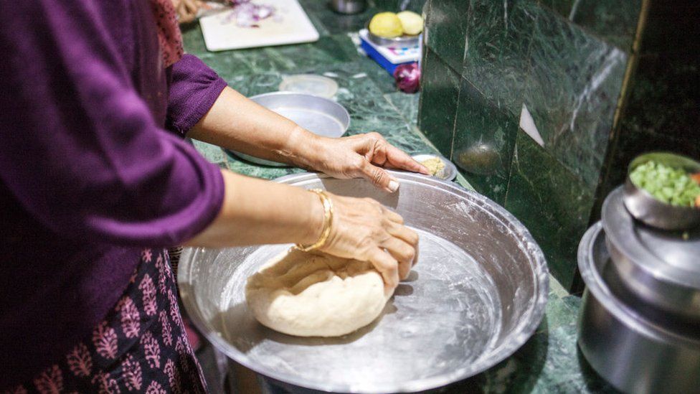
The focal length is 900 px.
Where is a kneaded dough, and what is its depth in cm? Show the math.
Pixel: (315, 294)
Edges: (245, 293), (390, 296)
Apparent size = sqrt((390 - 245)^2 + (296 - 293)^2) = 145 px
Physical size ≈ 16.8 cm
Depth = focal length * physical size / apparent size = 900 * 16.8 / 145 = 104.3 cm
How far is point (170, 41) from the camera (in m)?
1.03
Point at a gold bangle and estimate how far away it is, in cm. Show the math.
Pixel: (325, 222)
Edges: (313, 250), (327, 194)
Apparent size = sqrt((327 - 313)^2 + (250 - 194)^2) = 58 px
Physical size ≈ 6.4 cm
Depth = focal length * physical size / apparent size = 900 * 6.4 / 58 = 99.3 cm
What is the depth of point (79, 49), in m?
0.80
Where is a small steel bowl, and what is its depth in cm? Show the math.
Pixel: (393, 41)
Edges: (367, 36), (417, 43)
Apparent size = sqrt((417 - 367)^2 + (43 - 36)^2) = 50 px
Physical size ≈ 9.9 cm
Depth = focal length * physical size / apparent size = 900 * 9.9 / 50 = 178.2 cm
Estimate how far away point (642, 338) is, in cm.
92.4
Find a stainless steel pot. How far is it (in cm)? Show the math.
Pixel: (422, 312)
Edges: (195, 324), (548, 278)
Apparent size = sqrt((548 - 195)^2 + (324 - 278)^2) = 356 px
Physical size ≈ 42.4 cm
Depth = focal length * physical size / apparent size = 900 * 42.4 / 356 = 107.2 cm
